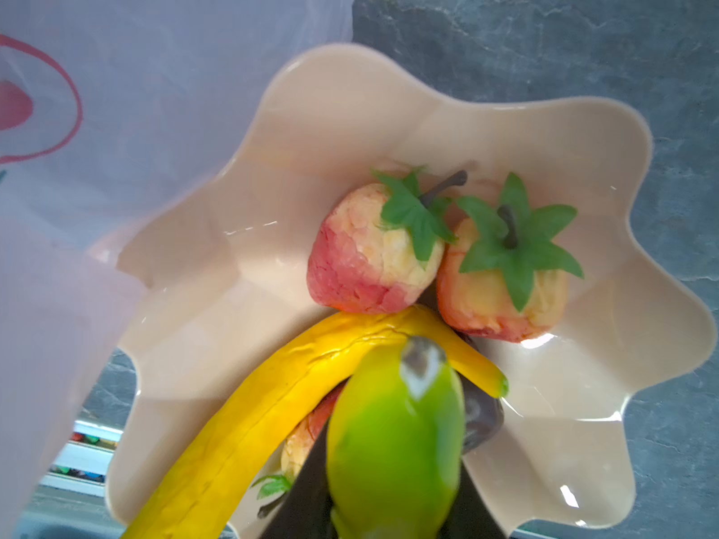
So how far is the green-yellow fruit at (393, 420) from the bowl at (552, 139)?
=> 10.4 cm
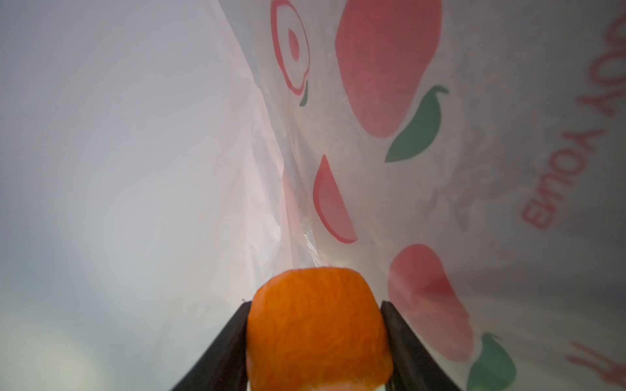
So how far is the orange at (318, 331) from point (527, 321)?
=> 7.0 cm
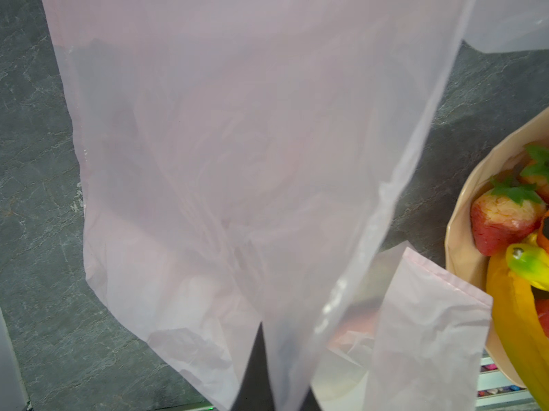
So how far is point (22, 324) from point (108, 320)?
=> 12.7 cm
